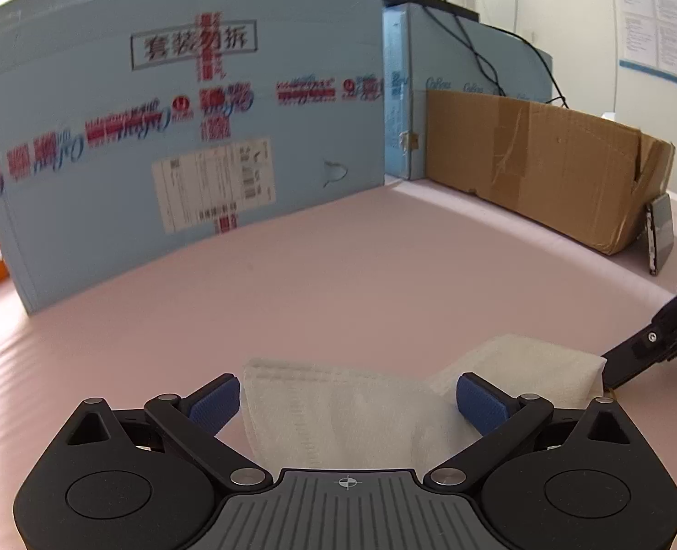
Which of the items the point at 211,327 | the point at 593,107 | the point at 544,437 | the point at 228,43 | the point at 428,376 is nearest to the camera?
the point at 544,437

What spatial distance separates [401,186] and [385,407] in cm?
38.7

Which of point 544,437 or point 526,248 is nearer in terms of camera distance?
point 544,437

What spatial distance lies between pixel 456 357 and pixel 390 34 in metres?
0.455

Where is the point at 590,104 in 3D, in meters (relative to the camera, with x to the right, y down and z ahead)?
(1.446, -1.026, 1.395)

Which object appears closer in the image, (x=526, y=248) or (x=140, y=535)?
(x=140, y=535)

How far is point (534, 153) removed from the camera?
321 millimetres

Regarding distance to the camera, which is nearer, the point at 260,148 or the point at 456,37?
the point at 260,148

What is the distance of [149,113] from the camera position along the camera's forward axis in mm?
257

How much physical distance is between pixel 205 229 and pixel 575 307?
35.4 cm

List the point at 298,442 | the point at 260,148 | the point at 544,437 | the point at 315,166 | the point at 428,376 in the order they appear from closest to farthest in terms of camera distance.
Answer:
the point at 544,437 → the point at 298,442 → the point at 428,376 → the point at 260,148 → the point at 315,166

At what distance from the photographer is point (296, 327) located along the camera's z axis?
218 millimetres

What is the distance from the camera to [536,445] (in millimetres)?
79

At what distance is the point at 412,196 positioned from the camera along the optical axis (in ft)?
1.419

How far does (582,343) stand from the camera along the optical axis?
0.606ft

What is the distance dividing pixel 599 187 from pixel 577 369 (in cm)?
23.6

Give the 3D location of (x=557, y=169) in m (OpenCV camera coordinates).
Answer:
(0.235, -0.118, 0.301)

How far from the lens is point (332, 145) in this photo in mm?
395

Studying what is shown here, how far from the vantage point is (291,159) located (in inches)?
14.60

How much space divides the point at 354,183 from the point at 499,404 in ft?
1.239

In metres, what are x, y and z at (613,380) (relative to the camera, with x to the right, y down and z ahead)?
(0.144, 0.053, 0.130)

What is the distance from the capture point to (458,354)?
7.47 inches

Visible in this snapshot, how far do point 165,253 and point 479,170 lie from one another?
0.389 m
